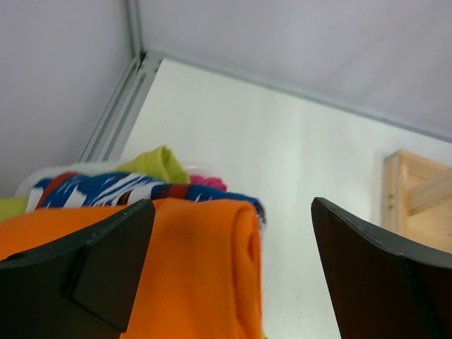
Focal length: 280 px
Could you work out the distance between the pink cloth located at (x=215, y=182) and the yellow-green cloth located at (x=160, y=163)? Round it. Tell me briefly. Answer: Looks like 8cm.
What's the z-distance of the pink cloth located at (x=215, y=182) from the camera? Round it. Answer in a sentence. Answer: It's about 37cm away.
